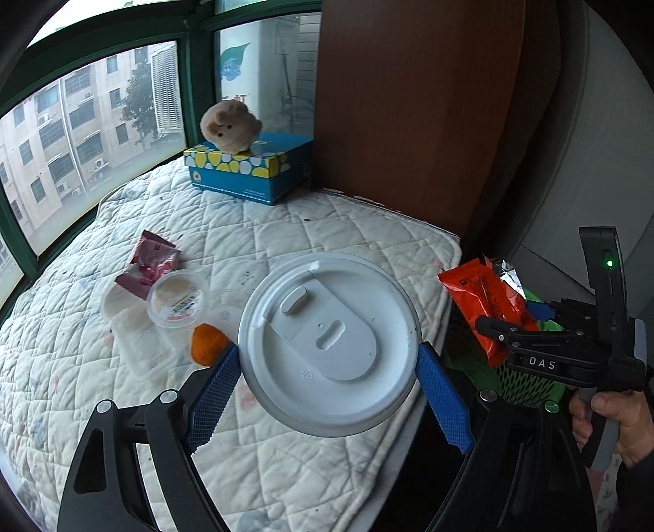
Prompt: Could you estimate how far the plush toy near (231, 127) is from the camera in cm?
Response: 31.0

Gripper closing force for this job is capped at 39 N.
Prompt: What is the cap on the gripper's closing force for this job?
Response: The closing force is capped at 39 N.

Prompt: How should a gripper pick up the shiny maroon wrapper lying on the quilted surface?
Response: Pinch it gently without crushing it

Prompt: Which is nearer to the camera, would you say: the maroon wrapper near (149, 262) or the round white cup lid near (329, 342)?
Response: round white cup lid

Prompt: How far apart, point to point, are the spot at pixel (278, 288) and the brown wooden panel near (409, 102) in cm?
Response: 34.4

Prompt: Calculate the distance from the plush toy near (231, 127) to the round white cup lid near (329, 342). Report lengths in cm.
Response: 35.5

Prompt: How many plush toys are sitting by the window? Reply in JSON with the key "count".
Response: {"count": 1}

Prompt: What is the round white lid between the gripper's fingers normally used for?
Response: Covering a cup or food container

